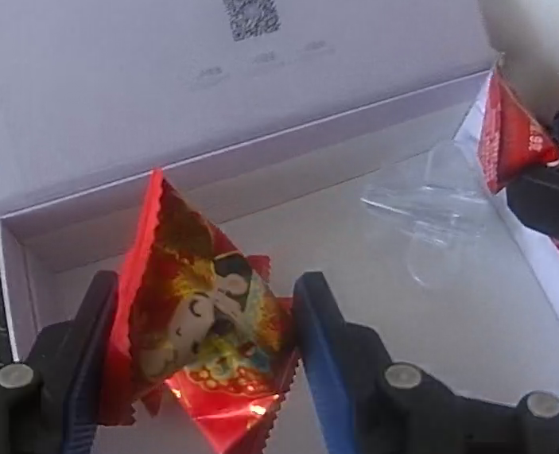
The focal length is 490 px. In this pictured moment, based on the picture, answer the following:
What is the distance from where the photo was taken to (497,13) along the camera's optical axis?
0.739 feet

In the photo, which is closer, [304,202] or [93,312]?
[93,312]

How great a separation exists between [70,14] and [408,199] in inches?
6.73

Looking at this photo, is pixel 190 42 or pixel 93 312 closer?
pixel 93 312

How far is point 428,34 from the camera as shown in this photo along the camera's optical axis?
0.187 m

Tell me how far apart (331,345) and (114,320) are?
4.3 cm

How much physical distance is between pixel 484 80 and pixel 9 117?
20.2 cm

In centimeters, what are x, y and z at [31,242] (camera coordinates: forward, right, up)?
(16.9, -9.3, -0.8)

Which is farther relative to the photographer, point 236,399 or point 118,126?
point 118,126

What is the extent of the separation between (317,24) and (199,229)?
10.4 cm

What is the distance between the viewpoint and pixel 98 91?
152 mm

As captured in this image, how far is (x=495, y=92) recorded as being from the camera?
0.114 metres

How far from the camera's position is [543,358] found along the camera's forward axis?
0.202 metres

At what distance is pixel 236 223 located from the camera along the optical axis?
0.718 ft

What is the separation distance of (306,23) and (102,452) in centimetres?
18.3

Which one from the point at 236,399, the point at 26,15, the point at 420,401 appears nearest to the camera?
the point at 420,401

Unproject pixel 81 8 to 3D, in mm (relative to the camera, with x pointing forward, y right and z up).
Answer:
(145, -67, 74)

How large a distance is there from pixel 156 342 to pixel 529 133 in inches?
3.86

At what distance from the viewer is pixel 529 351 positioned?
0.204 metres

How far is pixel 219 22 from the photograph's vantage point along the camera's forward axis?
160mm

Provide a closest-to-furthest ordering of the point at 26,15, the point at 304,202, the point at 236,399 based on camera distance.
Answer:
the point at 236,399 < the point at 26,15 < the point at 304,202

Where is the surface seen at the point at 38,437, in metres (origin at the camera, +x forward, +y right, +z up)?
(0.067, -0.037, -0.036)

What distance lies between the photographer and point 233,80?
0.544 ft
